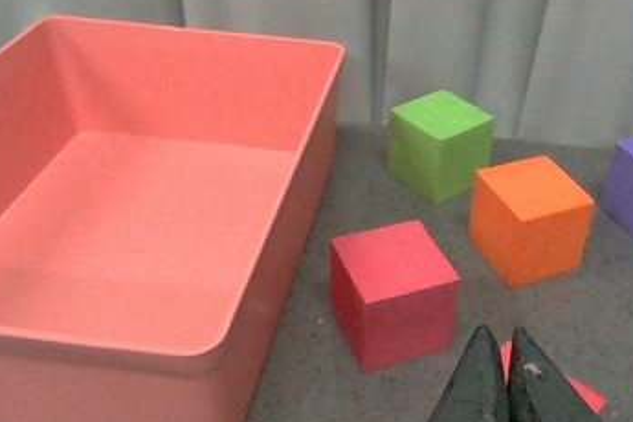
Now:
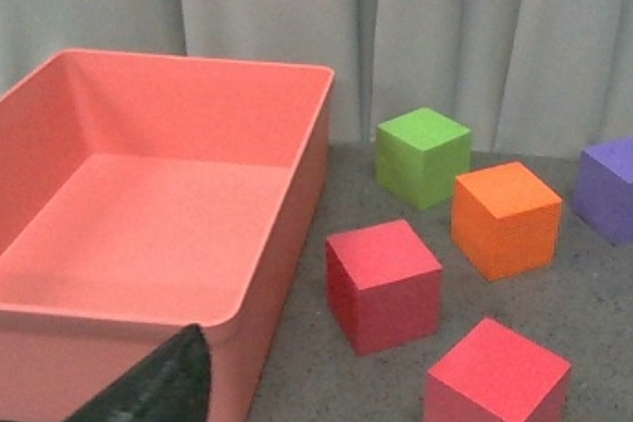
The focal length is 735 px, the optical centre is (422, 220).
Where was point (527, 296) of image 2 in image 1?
[552, 306]
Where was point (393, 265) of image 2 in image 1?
[405, 274]
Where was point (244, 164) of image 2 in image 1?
[245, 146]
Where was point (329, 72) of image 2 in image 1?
[340, 49]
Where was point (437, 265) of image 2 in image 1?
[454, 275]
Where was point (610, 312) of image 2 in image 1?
out of view
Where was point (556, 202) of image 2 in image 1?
[588, 204]
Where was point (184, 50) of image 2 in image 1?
[182, 18]
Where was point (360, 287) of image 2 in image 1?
[367, 300]
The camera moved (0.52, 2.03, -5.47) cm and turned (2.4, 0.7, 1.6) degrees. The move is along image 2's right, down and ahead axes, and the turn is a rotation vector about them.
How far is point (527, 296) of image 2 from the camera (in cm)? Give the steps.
Match in image 1: (552, 306)
Lens distortion: small
Without the rotation = (552, 306) rotated by (-2.4, -0.7, -1.6) degrees = (546, 334)
Parallax in y = 334 − 296 = 38 px
Pixels from centre = 334 − 220 = 114 px
Depth = (focal length × move down − pixels from centre × move ahead) ÷ parallax = (735 × 2.03 − 114 × (-5.47)) ÷ 38 = (1492.05 − (-623.58)) ÷ 38 = 2115.63 ÷ 38 = 55.7 cm
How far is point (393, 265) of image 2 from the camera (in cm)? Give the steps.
Match in image 1: (405, 274)
Lens distortion: small
Without the rotation = (405, 274) rotated by (-2.4, -0.7, -1.6) degrees = (398, 306)
Parallax in y = 306 − 265 = 41 px
Pixels from centre = 306 − 220 = 86 px
Depth = (focal length × move down − pixels from centre × move ahead) ÷ parallax = (735 × 2.03 − 86 × (-5.47)) ÷ 41 = (1492.05 − (-470.42)) ÷ 41 = 1962.47 ÷ 41 = 47.9 cm
